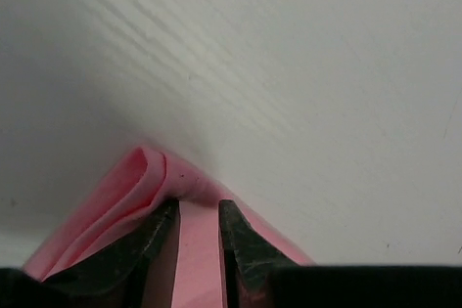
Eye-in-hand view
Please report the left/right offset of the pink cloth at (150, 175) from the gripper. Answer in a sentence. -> Compared with the fingertips, the pink cloth at (150, 175) sits off to the side by 16 millimetres to the left.
